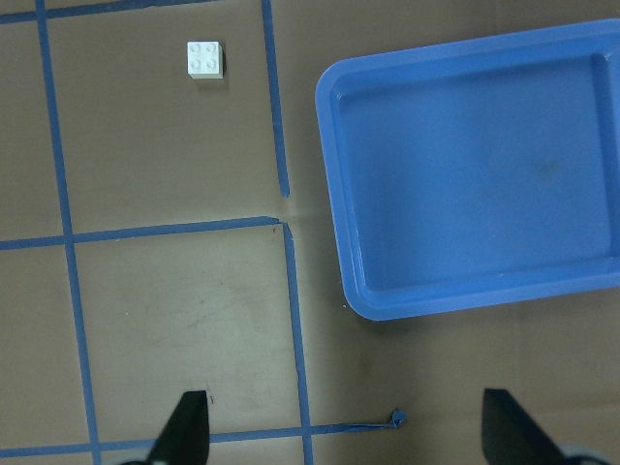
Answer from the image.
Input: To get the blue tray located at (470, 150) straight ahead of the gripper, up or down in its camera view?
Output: up
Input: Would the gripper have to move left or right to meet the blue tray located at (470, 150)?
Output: right
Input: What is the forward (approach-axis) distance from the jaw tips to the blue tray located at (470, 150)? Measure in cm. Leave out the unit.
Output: 33.3
